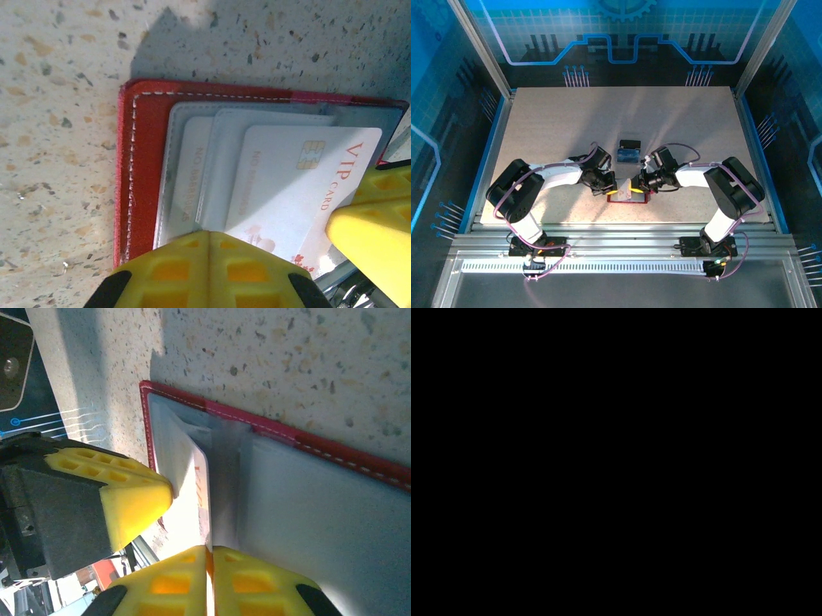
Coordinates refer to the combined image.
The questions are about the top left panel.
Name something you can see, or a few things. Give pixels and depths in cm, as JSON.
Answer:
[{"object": "dark red wallet", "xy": [145, 167], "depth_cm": 7.0}, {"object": "pale pink card", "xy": [288, 186], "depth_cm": 9.2}]

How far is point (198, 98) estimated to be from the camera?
0.226ft

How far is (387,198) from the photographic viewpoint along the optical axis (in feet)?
0.339

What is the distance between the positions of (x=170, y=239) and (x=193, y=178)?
0.025 meters

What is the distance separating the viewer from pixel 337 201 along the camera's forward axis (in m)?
0.104

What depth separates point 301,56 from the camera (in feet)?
0.284

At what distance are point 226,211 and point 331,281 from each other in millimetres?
262

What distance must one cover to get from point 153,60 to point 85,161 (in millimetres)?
31

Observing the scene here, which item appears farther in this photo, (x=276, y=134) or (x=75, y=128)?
(x=276, y=134)

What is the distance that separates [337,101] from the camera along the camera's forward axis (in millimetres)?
105

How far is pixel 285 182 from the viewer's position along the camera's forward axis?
0.091m

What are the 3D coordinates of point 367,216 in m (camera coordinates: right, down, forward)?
(0.064, 0.024, 0.097)

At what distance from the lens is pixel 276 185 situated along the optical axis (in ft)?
0.296

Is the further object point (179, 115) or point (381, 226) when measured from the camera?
point (381, 226)

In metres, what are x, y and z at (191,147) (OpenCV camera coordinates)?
(-0.004, -0.002, 0.073)

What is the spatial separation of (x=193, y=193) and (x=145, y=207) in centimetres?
1.6

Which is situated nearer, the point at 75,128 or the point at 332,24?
the point at 75,128

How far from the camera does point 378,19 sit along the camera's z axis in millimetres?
99
